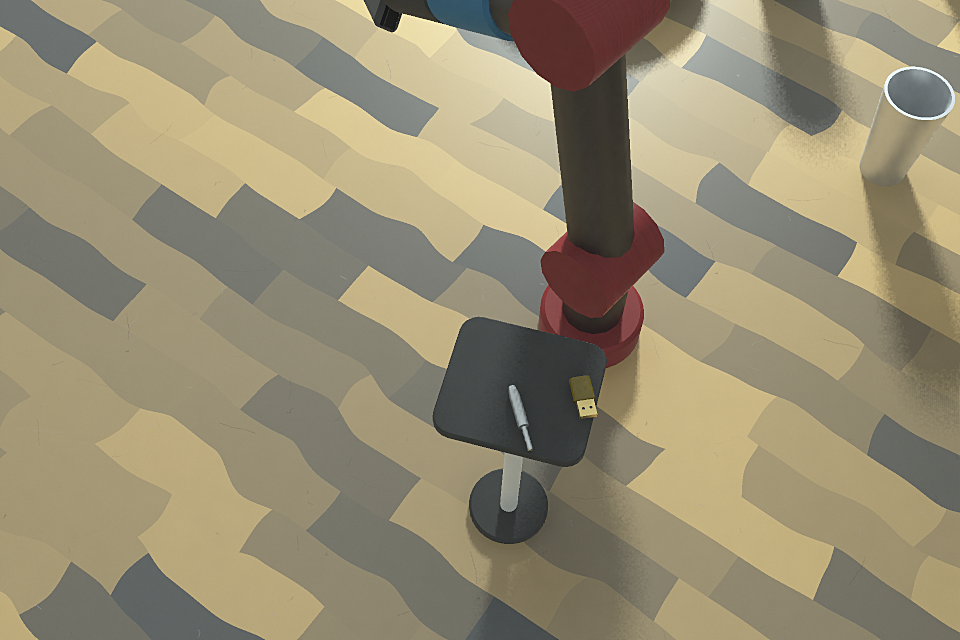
Looking through the camera, the plug at (583, 396) is about 82.4 cm away.
The image puts the cup at (901, 129) at a depth of 112.8 cm.
The z-distance from the camera to the spot at pixel (42, 361) is 108.9 cm.
The estimated depth of the spot at pixel (600, 313) from the camera is 100.2 cm.
